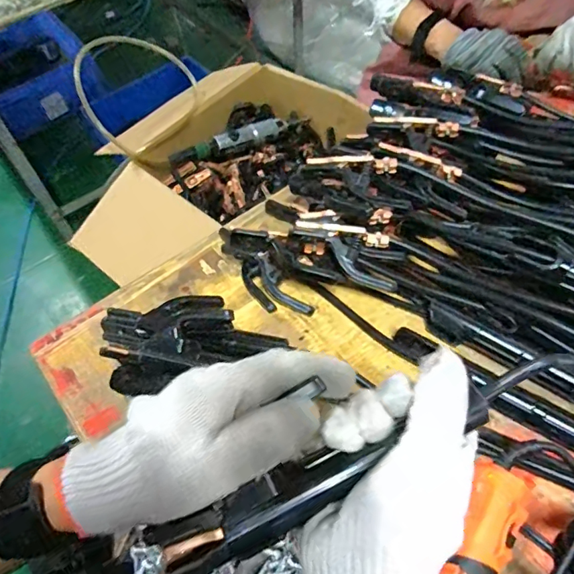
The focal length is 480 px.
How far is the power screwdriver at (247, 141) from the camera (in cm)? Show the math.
Edges: (169, 162), (305, 120)
Real span parallel to the image plane ≈ 26.7 cm
Span in the image = sqrt((305 - 169)^2 + (162 - 120)^2) = 142 px
Distance from the camera = focal length * real span / span in the image = 480 * 26.7 / 142 = 90.3 cm
